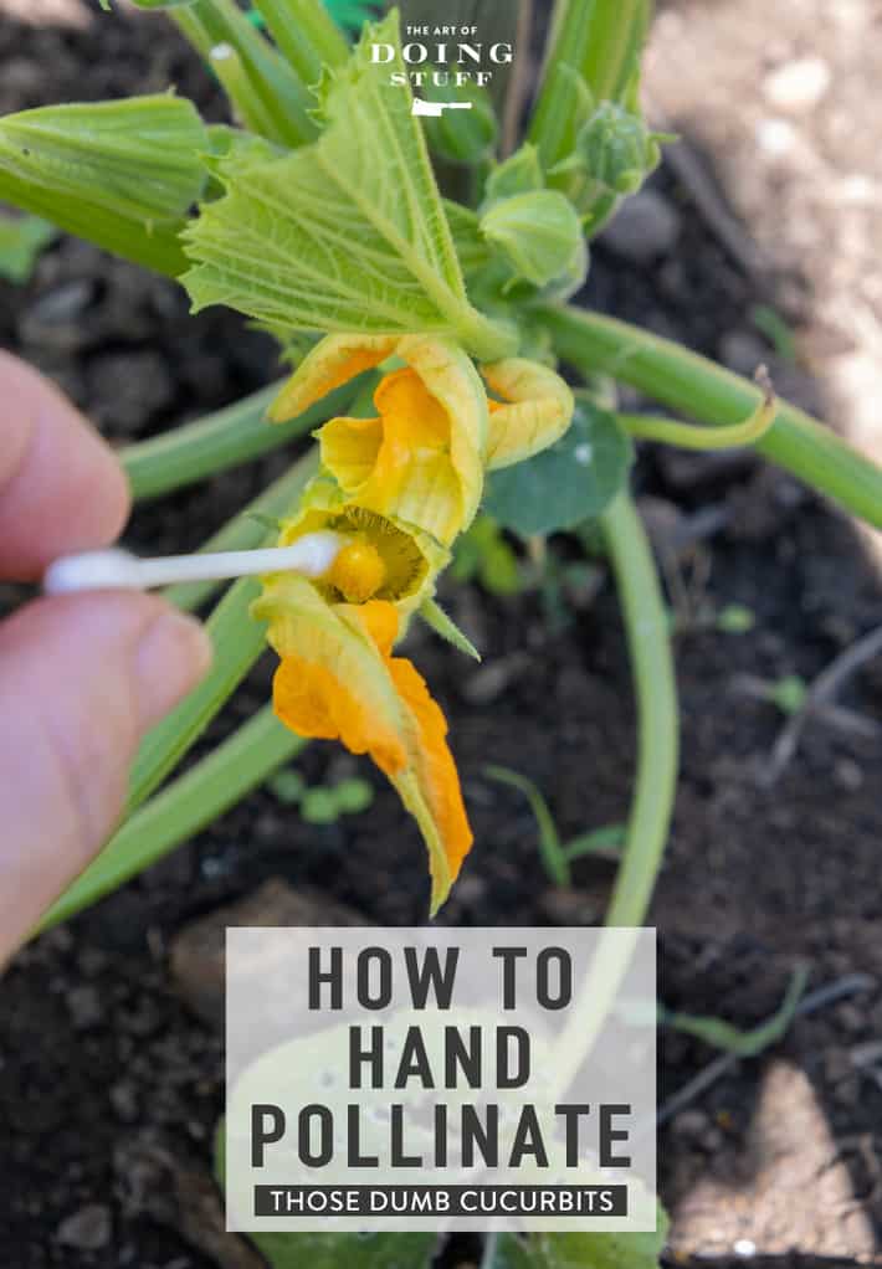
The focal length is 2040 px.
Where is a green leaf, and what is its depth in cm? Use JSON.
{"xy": [339, 215], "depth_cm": 42.2}
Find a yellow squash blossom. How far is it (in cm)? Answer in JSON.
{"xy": [396, 554], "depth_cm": 45.0}
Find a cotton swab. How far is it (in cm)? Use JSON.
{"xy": [188, 566], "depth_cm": 41.7}
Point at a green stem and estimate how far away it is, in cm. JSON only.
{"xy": [646, 785], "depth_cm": 62.5}
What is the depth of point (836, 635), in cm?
73.5
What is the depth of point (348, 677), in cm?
42.1
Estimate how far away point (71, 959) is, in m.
0.65
